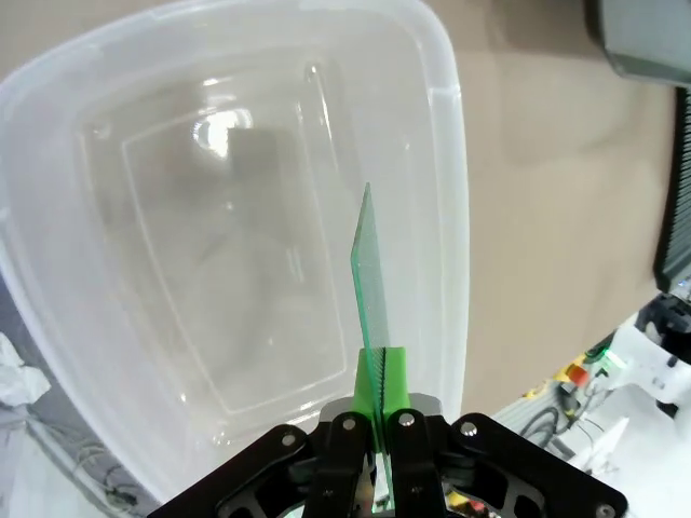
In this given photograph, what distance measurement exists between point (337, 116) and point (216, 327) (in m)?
0.171

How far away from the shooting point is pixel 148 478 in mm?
181

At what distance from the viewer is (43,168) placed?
7.21 inches

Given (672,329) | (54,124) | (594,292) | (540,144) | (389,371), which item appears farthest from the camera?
(672,329)

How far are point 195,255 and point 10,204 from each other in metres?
0.136

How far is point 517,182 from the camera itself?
337 mm

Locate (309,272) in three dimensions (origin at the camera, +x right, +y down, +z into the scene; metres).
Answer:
(-0.027, 0.006, 0.286)

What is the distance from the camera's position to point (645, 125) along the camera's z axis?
39.7 cm

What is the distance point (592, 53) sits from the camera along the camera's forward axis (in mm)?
314

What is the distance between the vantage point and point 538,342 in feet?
1.515

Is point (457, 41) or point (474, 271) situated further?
point (474, 271)

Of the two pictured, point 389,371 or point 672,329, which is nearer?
point 389,371

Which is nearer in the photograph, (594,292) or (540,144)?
(540,144)

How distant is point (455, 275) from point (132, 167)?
20.0 centimetres

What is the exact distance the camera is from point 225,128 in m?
0.224

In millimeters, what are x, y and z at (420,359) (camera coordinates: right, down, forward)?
(55, 70, 278)

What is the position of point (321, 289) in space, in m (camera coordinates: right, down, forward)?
(-0.019, 0.019, 0.297)

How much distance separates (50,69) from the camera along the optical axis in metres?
0.161

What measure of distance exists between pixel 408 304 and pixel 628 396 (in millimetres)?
3824

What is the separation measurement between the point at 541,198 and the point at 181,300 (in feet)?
1.116

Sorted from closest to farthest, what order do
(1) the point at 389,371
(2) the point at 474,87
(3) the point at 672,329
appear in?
1. (1) the point at 389,371
2. (2) the point at 474,87
3. (3) the point at 672,329

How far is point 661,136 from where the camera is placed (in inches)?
16.69

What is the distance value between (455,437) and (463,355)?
146 millimetres
